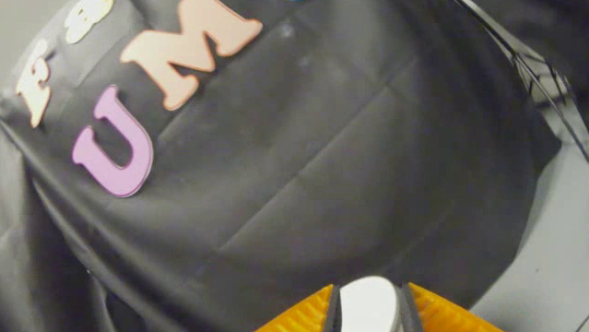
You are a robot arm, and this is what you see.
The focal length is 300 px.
Operator: Estimate depth: point 147,123. Give it in m.
Robot: About 0.767 metres.
Operator: I'm trying to tell which is farther from the camera, point 240,29 or the pale floor at 568,268.
Robot: It's point 240,29.
Operator: Checking: how far is point 297,104 from my camera right now, in m?
Robot: 0.694 metres or so.
Operator: Where along the depth axis is point 414,174, counting from the camera, in m?
Robot: I'd estimate 0.655 metres.
Operator: Estimate the camera's range to the black cloth wall at 291,167. Give it in m.
Robot: Close to 0.689 metres.
